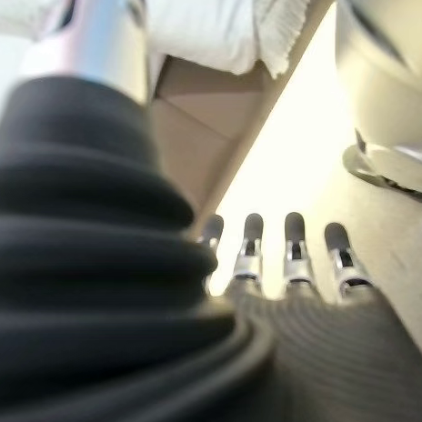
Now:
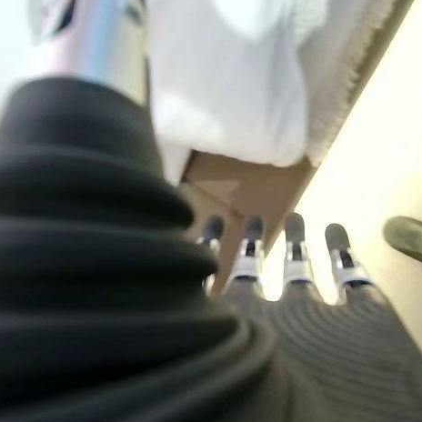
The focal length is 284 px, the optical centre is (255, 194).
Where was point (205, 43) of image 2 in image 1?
[161, 13]
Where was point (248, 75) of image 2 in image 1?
[199, 40]
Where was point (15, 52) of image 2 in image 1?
[10, 23]
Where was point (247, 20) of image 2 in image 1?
out of view
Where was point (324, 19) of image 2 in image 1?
out of view
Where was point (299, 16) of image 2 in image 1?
out of view
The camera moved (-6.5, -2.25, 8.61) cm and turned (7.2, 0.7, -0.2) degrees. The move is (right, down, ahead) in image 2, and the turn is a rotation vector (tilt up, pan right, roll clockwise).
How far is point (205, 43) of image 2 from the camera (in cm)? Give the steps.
Match in image 1: (161, 13)
Lens distortion: too large to triangulate
Depth by eye: about 27.2 cm
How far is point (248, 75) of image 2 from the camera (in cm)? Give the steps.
Match in image 1: (199, 40)
Lens distortion: too large to triangulate
Depth by eye: about 28.7 cm
